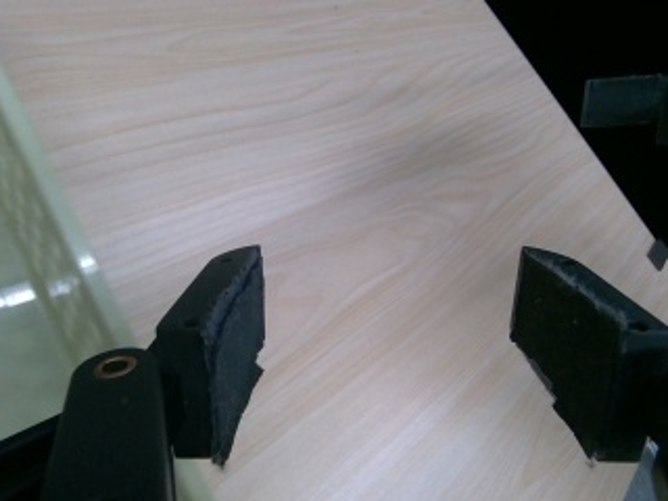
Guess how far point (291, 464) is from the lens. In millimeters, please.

221 millimeters

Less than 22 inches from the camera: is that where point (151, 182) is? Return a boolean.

true

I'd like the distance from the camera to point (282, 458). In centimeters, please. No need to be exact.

22 centimeters

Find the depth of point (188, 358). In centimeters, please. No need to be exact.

7 centimeters

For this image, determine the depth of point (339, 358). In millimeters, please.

256 millimeters

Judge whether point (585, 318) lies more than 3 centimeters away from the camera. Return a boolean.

true

